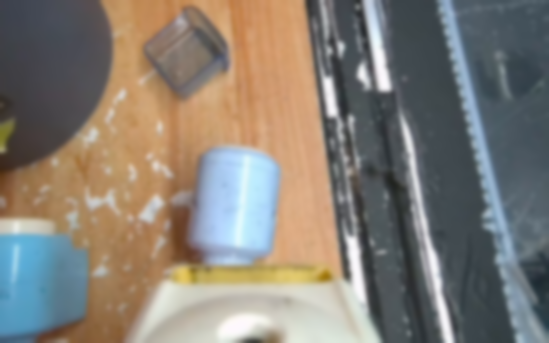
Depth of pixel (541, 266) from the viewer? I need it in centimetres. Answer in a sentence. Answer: Pixel (541, 266) appears at a camera distance of 33.4 cm.
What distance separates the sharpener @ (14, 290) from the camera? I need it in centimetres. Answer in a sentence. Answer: The distance between the lens and the sharpener @ (14, 290) is 24.0 cm.
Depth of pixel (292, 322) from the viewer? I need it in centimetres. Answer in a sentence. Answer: Along the camera's viewing axis, pixel (292, 322) is 7.0 cm out.
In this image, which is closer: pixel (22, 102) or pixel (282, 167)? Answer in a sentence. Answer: Checking pixel (22, 102) against pixel (282, 167), the one with less depth is pixel (22, 102).
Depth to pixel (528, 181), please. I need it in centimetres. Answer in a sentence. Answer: Seen from the camera, pixel (528, 181) lies at a depth of 34.7 cm.
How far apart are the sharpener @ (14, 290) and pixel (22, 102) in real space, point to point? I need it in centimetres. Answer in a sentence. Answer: A straight line from the sharpener @ (14, 290) to pixel (22, 102) would be 10.9 cm long.
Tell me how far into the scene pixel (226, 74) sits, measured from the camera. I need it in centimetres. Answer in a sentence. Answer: Pixel (226, 74) appears at a camera distance of 35.8 cm.
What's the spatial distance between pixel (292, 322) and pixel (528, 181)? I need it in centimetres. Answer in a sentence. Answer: The Euclidean distance from pixel (292, 322) to pixel (528, 181) measures 34.2 cm.
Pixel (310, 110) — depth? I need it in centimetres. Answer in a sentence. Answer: Pixel (310, 110) appears at a camera distance of 35.3 cm.
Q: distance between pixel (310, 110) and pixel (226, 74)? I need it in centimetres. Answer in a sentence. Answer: A straight line from pixel (310, 110) to pixel (226, 74) would be 7.8 cm long.
